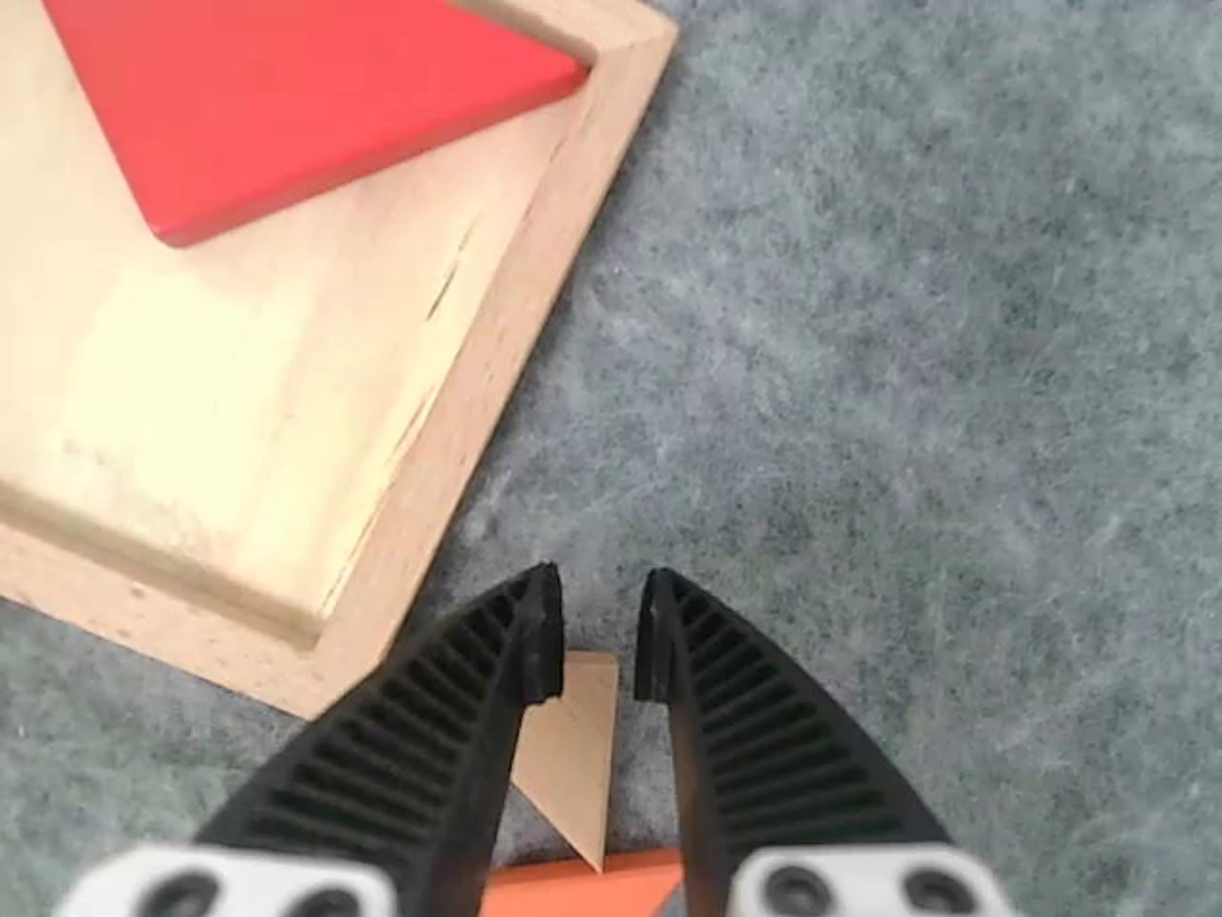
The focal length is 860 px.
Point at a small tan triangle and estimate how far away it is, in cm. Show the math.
Location: (562, 765)
Edges: (557, 828), (571, 653)
Size in pixels = √((571 − 557)² + (828 − 653)²) = 176 px
Actual size ≈ 2.9 cm
Distance = focal length × actual size / size in pixels = 860 × 2.9 / 176 = 14.2 cm
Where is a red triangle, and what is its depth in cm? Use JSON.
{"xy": [239, 106], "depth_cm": 12.9}
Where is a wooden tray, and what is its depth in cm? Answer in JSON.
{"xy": [249, 419], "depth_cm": 13.8}
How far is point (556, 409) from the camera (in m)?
0.14
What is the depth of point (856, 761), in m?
0.09
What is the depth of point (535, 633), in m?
0.11
